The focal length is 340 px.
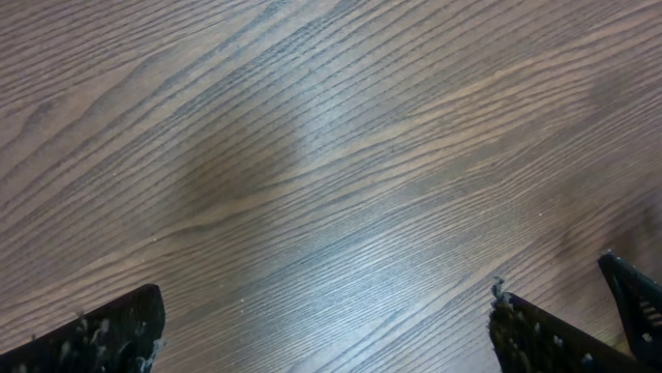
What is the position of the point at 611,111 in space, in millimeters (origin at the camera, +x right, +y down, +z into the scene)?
(261, -70, 310)

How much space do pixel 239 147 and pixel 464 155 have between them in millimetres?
193

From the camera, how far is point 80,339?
6.5cm

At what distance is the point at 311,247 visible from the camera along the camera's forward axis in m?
0.291

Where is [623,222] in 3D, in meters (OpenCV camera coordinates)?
(0.295, 0.036, 0.337)

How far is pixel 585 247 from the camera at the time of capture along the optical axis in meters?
0.336

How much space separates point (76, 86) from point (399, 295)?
0.312 meters

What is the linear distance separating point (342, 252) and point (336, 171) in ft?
0.237

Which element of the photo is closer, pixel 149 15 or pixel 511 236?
pixel 149 15

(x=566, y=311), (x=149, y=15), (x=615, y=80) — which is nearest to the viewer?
(x=149, y=15)

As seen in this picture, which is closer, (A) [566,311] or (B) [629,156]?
(B) [629,156]

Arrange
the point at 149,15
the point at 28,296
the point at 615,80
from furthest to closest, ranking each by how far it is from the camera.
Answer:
1. the point at 615,80
2. the point at 28,296
3. the point at 149,15

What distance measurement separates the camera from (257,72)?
0.257 m

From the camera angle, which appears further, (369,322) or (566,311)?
(566,311)

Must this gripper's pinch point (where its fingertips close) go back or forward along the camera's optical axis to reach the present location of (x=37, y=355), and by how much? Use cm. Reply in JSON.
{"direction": "back", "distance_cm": 3.8}

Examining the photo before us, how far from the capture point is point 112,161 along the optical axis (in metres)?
0.253

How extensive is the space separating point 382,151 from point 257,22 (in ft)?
0.459

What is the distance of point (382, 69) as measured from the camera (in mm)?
271

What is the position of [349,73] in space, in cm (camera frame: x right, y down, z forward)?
(1.3, -9.1, 26.8)

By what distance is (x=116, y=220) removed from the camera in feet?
0.858

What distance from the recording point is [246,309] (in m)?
0.293

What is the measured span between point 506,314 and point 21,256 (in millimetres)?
332

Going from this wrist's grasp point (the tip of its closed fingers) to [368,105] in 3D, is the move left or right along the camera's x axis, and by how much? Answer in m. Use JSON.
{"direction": "right", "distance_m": 0.030}

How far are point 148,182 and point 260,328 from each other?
156 millimetres

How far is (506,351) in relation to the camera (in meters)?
0.088

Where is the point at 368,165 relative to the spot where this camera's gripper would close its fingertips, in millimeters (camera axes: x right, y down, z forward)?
(31, -52, 190)

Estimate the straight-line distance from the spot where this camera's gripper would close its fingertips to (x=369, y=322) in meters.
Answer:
0.241
